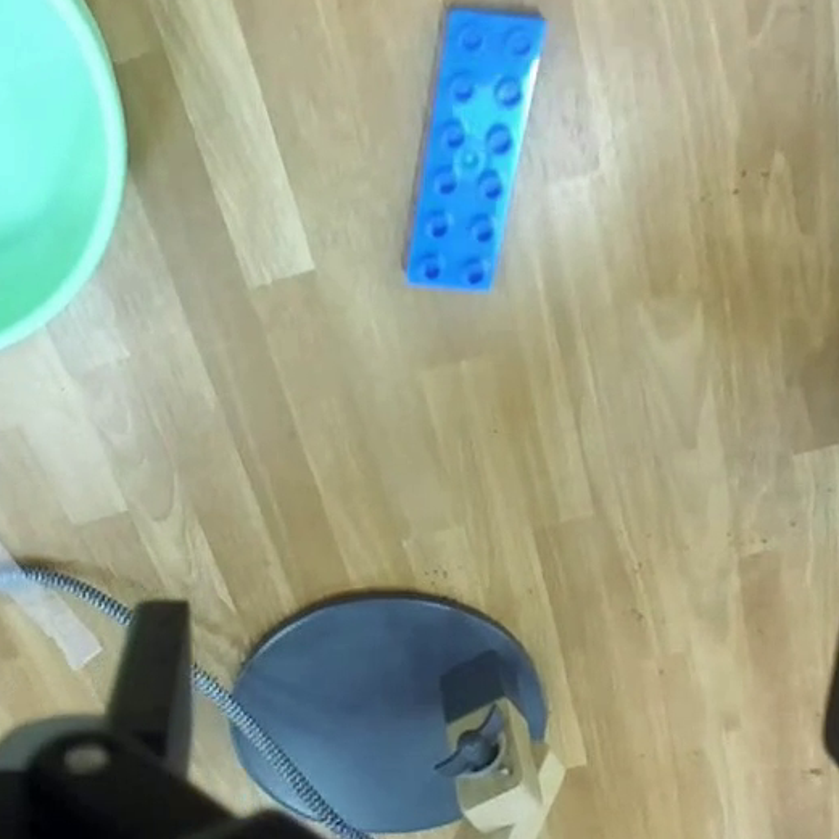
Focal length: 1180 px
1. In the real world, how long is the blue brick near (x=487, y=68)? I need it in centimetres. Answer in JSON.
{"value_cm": 9.5}
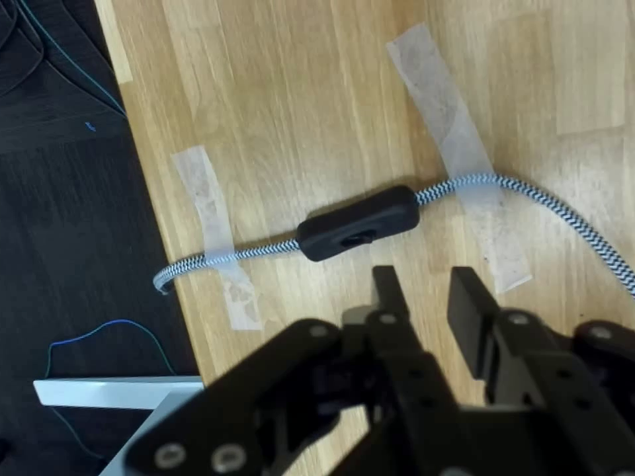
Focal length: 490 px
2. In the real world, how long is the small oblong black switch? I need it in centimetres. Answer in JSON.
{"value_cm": 5.8}
